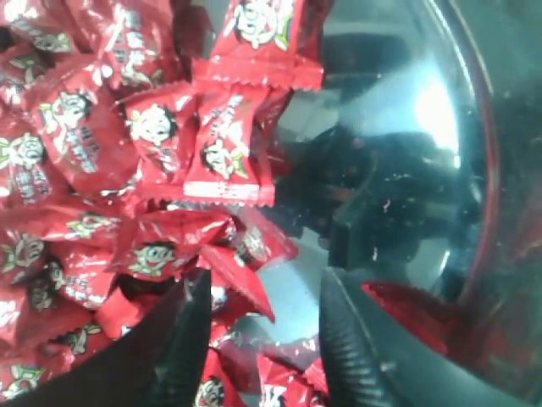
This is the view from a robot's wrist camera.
Along the viewing direction, how far away is pixel (44, 311) in inches? Answer in a sentence. Answer: The distance from the camera to pixel (44, 311) comes out to 5.3 inches.
Q: distance between pixel (223, 44) and the red candy near (237, 285) in inches? Answer in a sentence. Answer: The vector from pixel (223, 44) to the red candy near (237, 285) has a length of 2.8 inches.
Say the depth of the red candy near (237, 285). (in inches) Answer in a sentence. Answer: The red candy near (237, 285) appears at a camera distance of 5.1 inches.
